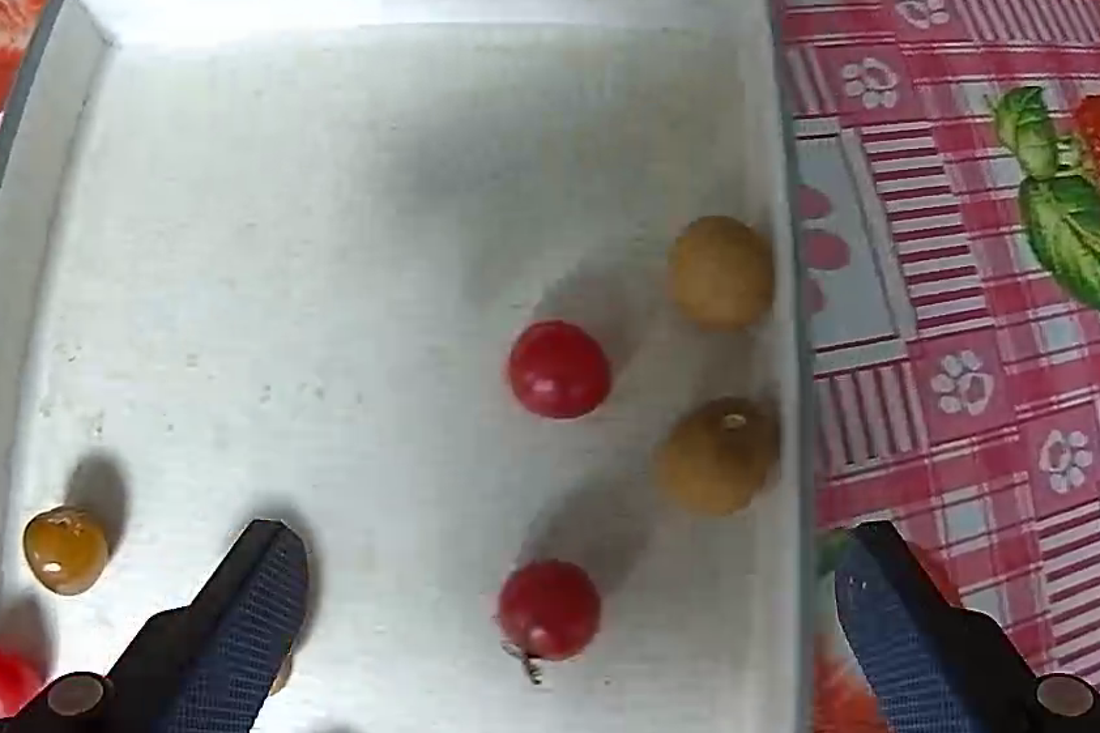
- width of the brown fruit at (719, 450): 0.024 meters
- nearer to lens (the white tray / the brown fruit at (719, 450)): The brown fruit
